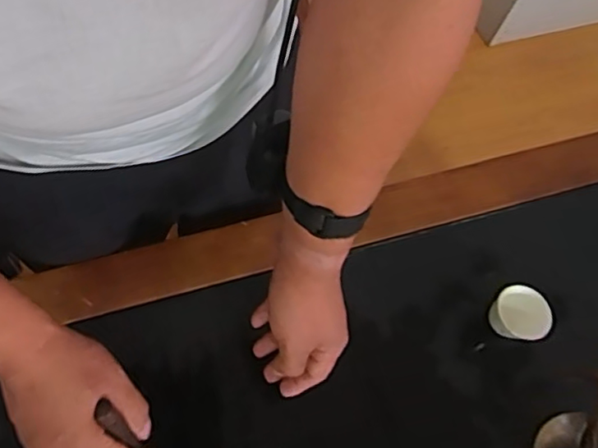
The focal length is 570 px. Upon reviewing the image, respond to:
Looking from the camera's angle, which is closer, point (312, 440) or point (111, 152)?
point (111, 152)

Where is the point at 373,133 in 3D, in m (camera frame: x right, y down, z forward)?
(0.044, -0.058, 0.356)

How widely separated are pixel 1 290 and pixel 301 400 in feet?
1.156

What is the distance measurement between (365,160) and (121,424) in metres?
0.273

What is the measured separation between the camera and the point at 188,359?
0.639 metres

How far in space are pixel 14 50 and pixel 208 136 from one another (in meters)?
0.268

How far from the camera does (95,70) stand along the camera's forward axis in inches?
11.17

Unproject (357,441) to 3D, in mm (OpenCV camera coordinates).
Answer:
(53, 213, 640)

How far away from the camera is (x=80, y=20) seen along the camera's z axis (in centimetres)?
24.9

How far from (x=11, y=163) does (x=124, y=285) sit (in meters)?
0.221

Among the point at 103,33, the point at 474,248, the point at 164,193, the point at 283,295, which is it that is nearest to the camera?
the point at 103,33

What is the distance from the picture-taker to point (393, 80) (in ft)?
1.056

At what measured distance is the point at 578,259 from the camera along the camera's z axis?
0.728 m

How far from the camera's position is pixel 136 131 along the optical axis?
39.7 cm

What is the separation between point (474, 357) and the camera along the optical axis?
2.228 feet

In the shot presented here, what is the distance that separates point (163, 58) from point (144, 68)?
12 mm

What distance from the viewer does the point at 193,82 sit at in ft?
1.061

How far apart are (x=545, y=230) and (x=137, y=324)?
489mm

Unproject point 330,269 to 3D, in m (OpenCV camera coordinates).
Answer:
(0.021, 0.032, 0.459)

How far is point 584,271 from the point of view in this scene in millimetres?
723

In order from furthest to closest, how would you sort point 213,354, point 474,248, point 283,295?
point 474,248
point 213,354
point 283,295

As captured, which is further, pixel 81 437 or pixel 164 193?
pixel 164 193

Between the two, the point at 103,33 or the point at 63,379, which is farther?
the point at 63,379
